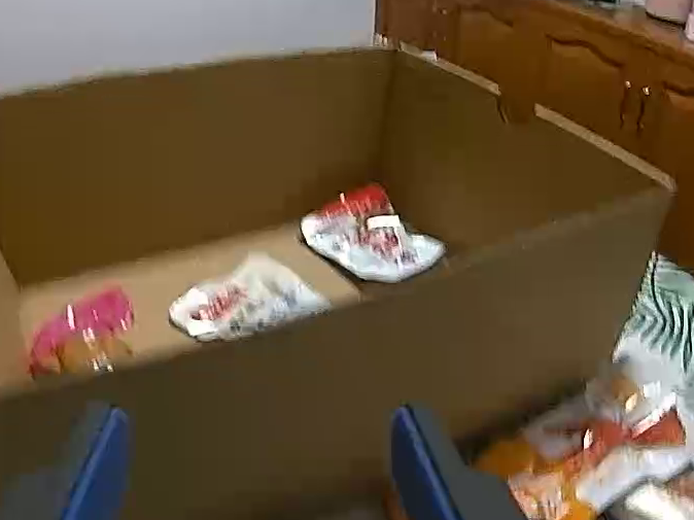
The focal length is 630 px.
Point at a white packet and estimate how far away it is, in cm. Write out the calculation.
Position in the image: (243, 301)
Endpoints: (171, 322), (301, 278)
Apparent span = √((301 − 171)² + (322 − 278)²) = 137 px
True span ≈ 8.2 cm
Distance from the camera = focal length × true span / apparent span = 630 × 8.2 / 137 = 37.7 cm
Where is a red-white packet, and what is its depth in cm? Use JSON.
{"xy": [372, 239], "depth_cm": 41.5}
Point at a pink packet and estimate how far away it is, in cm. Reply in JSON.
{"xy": [83, 326], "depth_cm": 31.2}
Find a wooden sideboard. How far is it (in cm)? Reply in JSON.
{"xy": [681, 115], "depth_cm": 121.9}
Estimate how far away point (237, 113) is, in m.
0.398
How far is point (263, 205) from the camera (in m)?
0.438
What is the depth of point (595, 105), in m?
1.460
